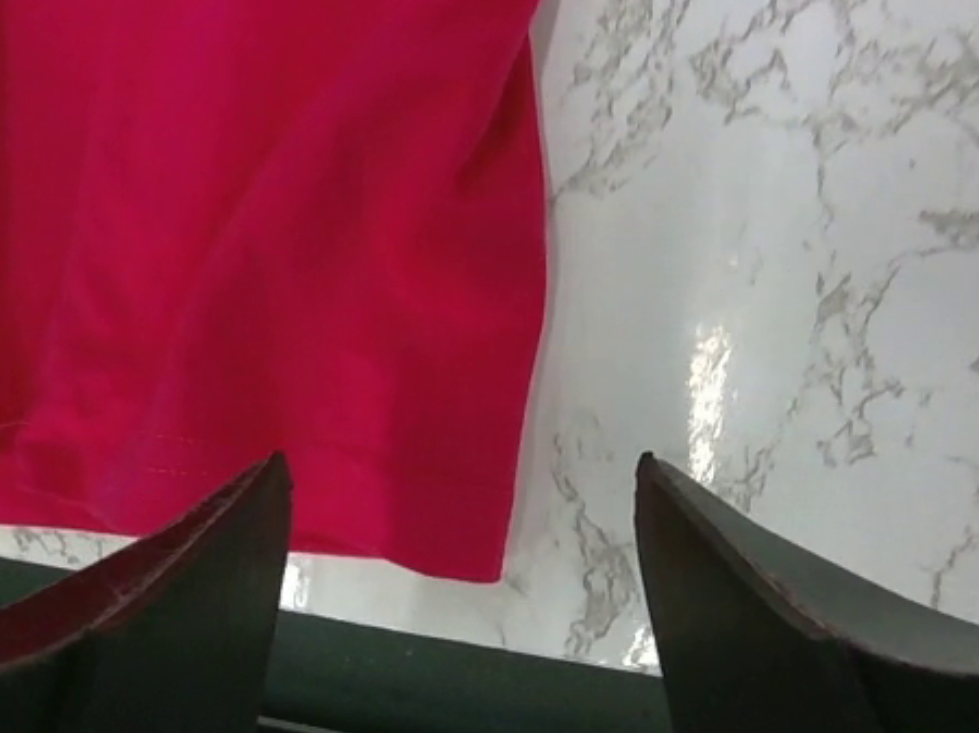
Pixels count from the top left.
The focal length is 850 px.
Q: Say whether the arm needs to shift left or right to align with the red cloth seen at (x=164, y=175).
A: Left
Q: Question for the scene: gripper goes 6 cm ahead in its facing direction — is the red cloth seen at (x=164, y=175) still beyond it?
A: Yes
